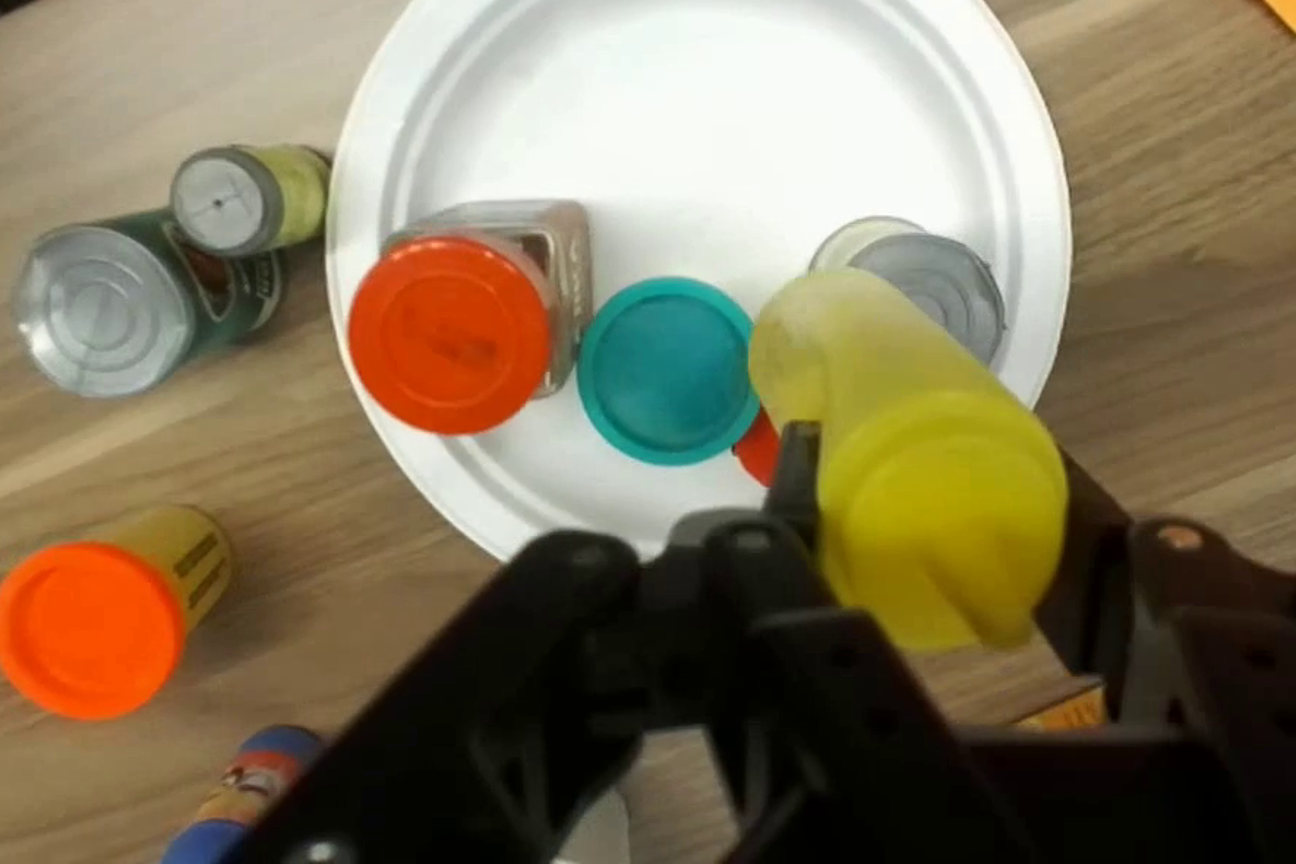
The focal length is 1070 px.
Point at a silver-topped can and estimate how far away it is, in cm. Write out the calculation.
Position in the image: (136, 302)
Edge pixels: (19, 325), (283, 277)
Size in pixels = sqrt((283 - 19)**2 + (325 - 277)**2) = 268 px
True size ~ 7.1 cm
Distance = focal length * true size / size in pixels = 1070 * 7.1 / 268 = 28.3 cm
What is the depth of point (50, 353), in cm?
27.3
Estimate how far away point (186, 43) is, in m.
0.320
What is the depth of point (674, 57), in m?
0.318
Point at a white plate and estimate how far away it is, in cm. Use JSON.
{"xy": [696, 56], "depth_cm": 31.8}
